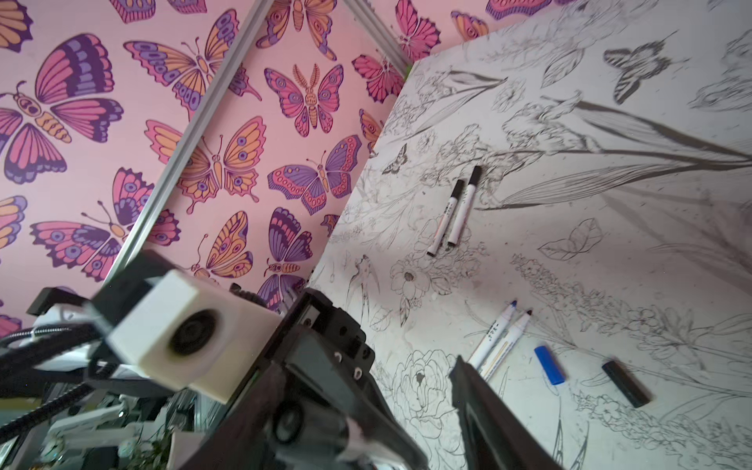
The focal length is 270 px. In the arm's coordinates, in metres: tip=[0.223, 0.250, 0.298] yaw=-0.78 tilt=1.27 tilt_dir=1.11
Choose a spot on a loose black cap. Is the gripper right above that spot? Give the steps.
Loose black cap: pixel (625, 384)
Spot straight below the gripper: (580, 422)
Error right in the picture ≈ 0.048 m
Error up in the picture ≈ 0.024 m
Picture right, in the arm's axes = (cos(yaw), sin(yaw)) = (cos(-0.78), sin(-0.78)) = (0.711, -0.703)
Picture up, in the arm's axes = (-sin(yaw), cos(yaw)) = (0.703, 0.711)
Move = error right * picture right + error up * picture up = 0.048 * (0.711, -0.703) + 0.024 * (0.703, 0.711) = (0.051, -0.017) m
Target = tip + move = (0.223, 0.250) + (0.051, -0.017) = (0.274, 0.233) m
Distance to move = sqrt(0.051^2 + (-0.017)^2) = 0.054 m
Lined up (within 0.02 m)? 0.054 >= 0.02, so no
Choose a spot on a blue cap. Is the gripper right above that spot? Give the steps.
Blue cap: pixel (549, 364)
Spot straight below the gripper: (580, 422)
Error right in the picture ≈ -0.005 m
Error up in the picture ≈ 0.047 m
Picture right, in the arm's axes = (cos(yaw), sin(yaw)) = (cos(-0.78), sin(-0.78)) = (0.711, -0.703)
Picture up, in the arm's axes = (-sin(yaw), cos(yaw)) = (0.703, 0.711)
Move = error right * picture right + error up * picture up = -0.005 * (0.711, -0.703) + 0.047 * (0.703, 0.711) = (0.029, 0.037) m
Target = tip + move = (0.223, 0.250) + (0.029, 0.037) = (0.252, 0.287) m
Distance to move = sqrt(0.029^2 + 0.037^2) = 0.047 m
Lined up (within 0.02 m)? 0.047 >= 0.02, so no
